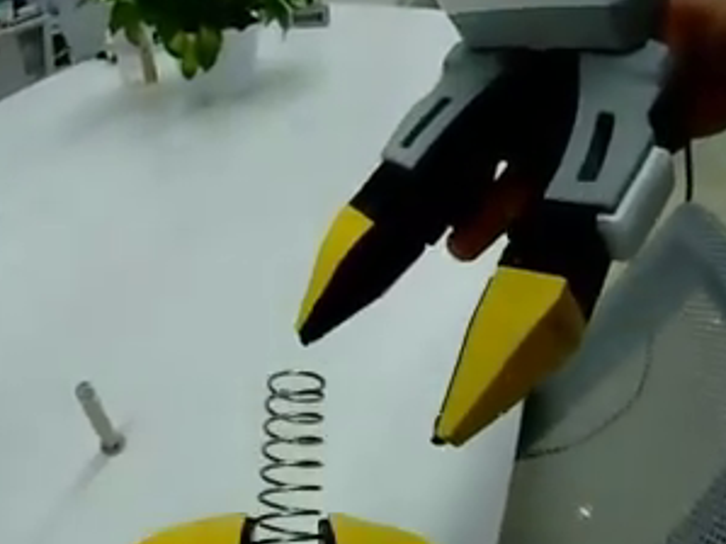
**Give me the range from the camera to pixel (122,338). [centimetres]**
Looks like 36.6 centimetres.

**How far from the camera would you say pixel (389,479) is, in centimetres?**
It's roughly 28.2 centimetres from the lens.

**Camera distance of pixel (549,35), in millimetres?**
150 millimetres or so.

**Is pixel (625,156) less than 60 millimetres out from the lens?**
No

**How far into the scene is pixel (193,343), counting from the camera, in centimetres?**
Close to 36.5 centimetres.

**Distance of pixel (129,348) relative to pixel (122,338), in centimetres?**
I'd say 1.5 centimetres.

